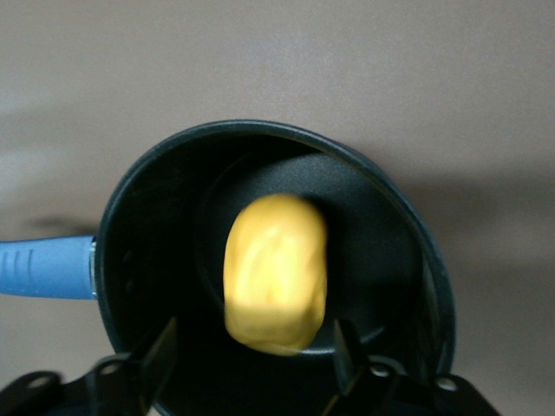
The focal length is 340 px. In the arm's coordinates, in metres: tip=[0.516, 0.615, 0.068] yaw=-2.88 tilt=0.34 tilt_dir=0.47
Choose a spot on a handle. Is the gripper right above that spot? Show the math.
Handle: pixel (43, 269)
Spot straight below the gripper: (258, 330)
Gap right in the image ≈ -0.117 m
Gap up in the image ≈ 0.025 m
Image right, in the arm's axes = (cos(yaw), sin(yaw)) = (cos(-2.88), sin(-2.88)) = (-0.966, -0.259)
Image up, in the arm's axes = (-sin(yaw), cos(yaw)) = (0.259, -0.966)
Move = gap right × image right + gap up × image up = -0.117 × (-0.966, -0.259) + 0.025 × (0.259, -0.966) = (0.119, 0.006) m
New position = tip + move = (0.516, 0.615) + (0.119, 0.006) = (0.635, 0.621) m
Length of the move = √(0.119² + 0.006²) = 0.119 m
Lined up (within 0.02 m)? 0.119 ≥ 0.02, so no
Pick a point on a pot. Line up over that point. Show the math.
Pot: pixel (140, 217)
Spot straight below the gripper: (258, 330)
Gap right in the image ≈ -0.069 m
Gap up in the image ≈ 0.052 m
Image right, in the arm's axes = (cos(yaw), sin(yaw)) = (cos(-2.88), sin(-2.88)) = (-0.966, -0.259)
Image up, in the arm's axes = (-sin(yaw), cos(yaw)) = (0.259, -0.966)
Move = gap right × image right + gap up × image up = -0.069 × (-0.966, -0.259) + 0.052 × (0.259, -0.966) = (0.080, -0.032) m
New position = tip + move = (0.516, 0.615) + (0.080, -0.032) = (0.596, 0.583) m
Length of the move = √(0.080² + (-0.032)²) = 0.086 m
Lined up before moving (within 0.02 m)? 0.086 ≥ 0.02, so no
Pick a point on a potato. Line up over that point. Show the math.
Potato: pixel (276, 273)
Spot straight below the gripper: (258, 330)
Gap right in the image ≈ 0.008 m
Gap up in the image ≈ 0.029 m
Image right, in the arm's axes = (cos(yaw), sin(yaw)) = (cos(-2.88), sin(-2.88)) = (-0.966, -0.259)
Image up, in the arm's axes = (-sin(yaw), cos(yaw)) = (0.259, -0.966)
Move = gap right × image right + gap up × image up = 0.008 × (-0.966, -0.259) + 0.029 × (0.259, -0.966) = (0.000, -0.030) m
New position = tip + move = (0.516, 0.615) + (0.000, -0.030) = (0.516, 0.585) m
Length of the move = √(0.000² + (-0.030)²) = 0.030 m
Lined up before moving (within 0.02 m)? 0.030 ≥ 0.02, so no
